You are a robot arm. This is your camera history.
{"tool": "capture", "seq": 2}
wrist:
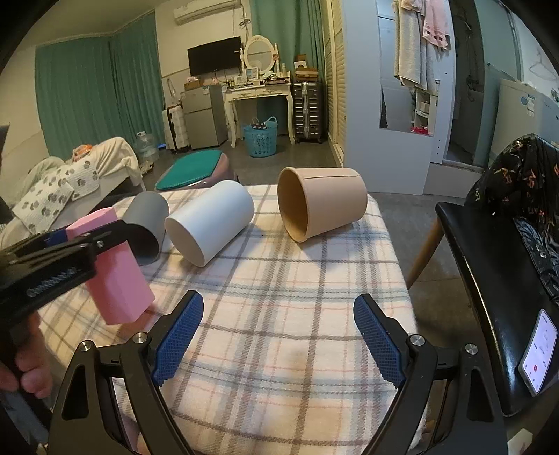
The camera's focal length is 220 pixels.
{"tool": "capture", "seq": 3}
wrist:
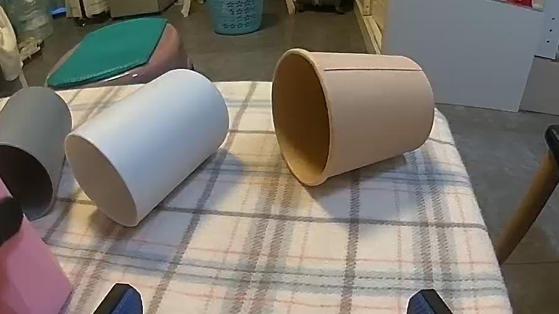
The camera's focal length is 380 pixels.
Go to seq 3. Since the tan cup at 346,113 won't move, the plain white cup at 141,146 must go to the right in the image to meet it.
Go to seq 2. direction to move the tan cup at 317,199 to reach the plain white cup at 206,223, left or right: left
